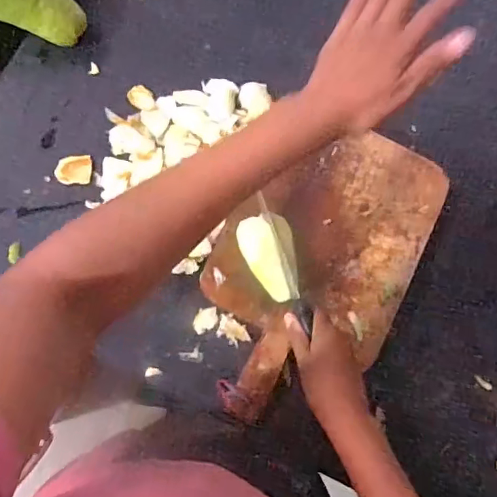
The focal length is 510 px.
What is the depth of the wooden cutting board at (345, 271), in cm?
62.5
